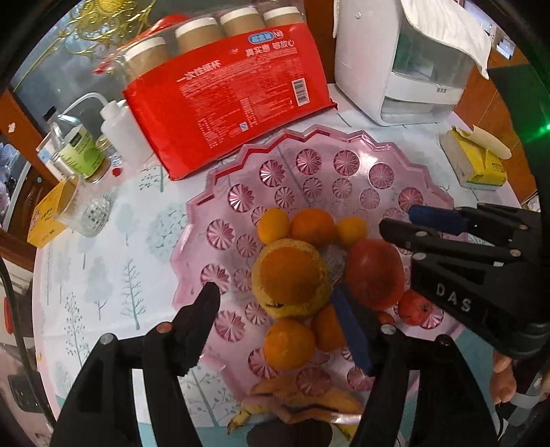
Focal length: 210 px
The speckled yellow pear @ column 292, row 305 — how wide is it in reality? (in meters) 0.062 m
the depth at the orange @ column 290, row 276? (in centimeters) 15.4 cm
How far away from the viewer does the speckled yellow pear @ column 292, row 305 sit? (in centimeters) 15.0 cm
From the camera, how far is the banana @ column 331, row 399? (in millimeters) 118 mm
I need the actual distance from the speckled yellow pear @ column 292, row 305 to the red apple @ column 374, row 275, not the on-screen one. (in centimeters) 6.8 cm
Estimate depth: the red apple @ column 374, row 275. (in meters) 0.150 m
